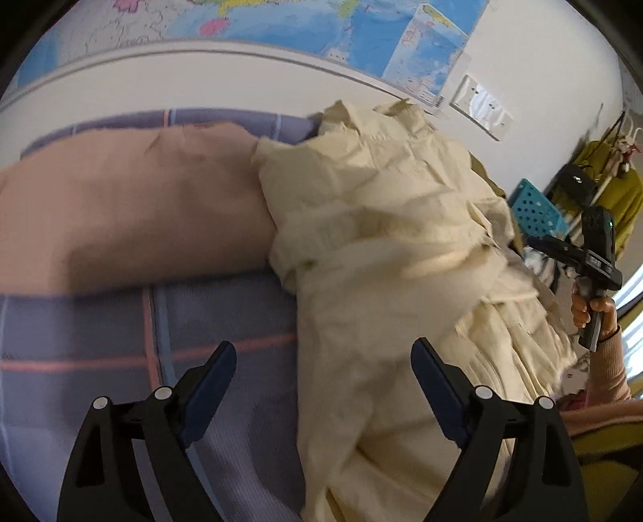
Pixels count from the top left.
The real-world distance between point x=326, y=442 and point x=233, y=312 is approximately 104 mm.
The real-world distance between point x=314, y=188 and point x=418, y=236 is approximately 100 mm.
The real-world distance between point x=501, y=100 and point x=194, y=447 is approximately 776 mm.
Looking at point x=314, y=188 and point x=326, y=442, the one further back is point x=314, y=188.
